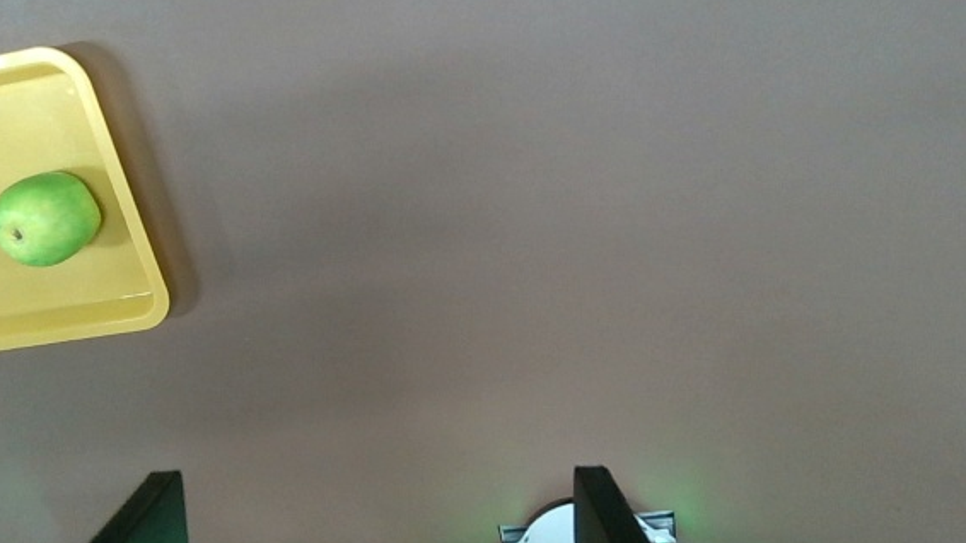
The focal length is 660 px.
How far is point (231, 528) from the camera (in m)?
0.76
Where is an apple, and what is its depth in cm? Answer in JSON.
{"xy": [46, 216], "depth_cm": 54.1}
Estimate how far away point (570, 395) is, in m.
0.65
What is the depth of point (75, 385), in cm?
69.3
